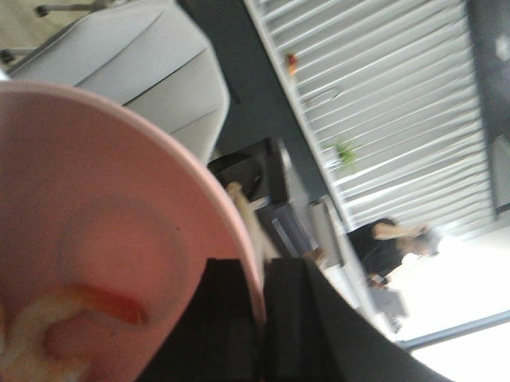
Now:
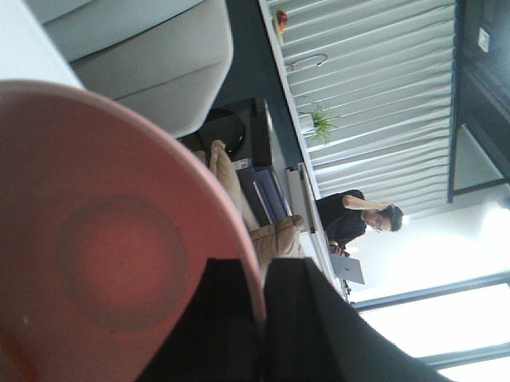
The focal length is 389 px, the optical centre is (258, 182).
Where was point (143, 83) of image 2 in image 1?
hidden
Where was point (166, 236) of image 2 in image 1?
moved
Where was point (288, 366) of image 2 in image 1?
on the gripper
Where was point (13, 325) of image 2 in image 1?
out of view
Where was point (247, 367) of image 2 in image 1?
on the gripper
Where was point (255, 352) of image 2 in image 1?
on the gripper
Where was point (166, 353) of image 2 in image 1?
on the gripper
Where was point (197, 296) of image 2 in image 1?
on the gripper
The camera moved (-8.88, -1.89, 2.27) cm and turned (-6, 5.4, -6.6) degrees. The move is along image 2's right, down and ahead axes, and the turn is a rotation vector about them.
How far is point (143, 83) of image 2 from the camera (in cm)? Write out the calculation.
Match in image 1: hidden, so can't triangulate
Depth ≈ 102.7 cm
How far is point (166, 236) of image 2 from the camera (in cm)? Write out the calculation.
Match in image 1: it moved, so can't triangulate
Depth ≈ 15.1 cm
